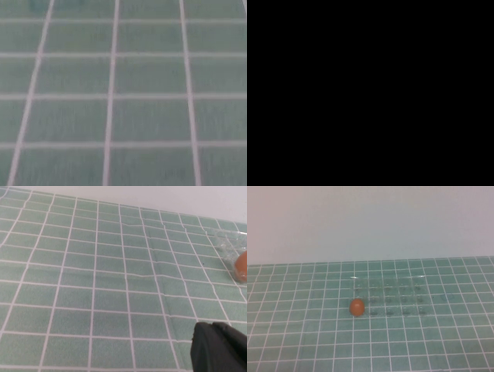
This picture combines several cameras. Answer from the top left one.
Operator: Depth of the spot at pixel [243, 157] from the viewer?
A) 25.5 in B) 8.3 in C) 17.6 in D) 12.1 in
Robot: D
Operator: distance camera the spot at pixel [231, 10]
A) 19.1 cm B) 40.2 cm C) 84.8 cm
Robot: B
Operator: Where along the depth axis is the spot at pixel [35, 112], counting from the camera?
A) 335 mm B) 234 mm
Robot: A
